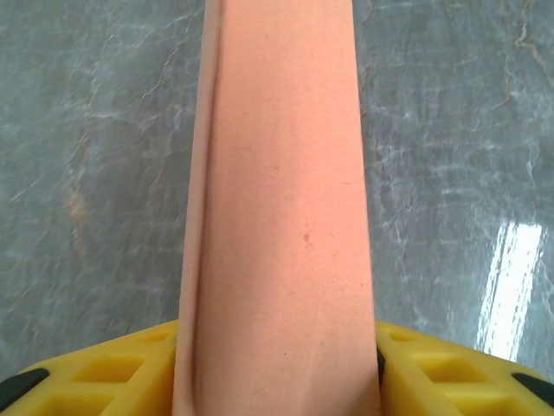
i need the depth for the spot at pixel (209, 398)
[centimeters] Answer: ~6.4 cm
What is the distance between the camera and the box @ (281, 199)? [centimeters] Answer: ~7.2 cm
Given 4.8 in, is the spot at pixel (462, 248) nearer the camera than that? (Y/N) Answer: N
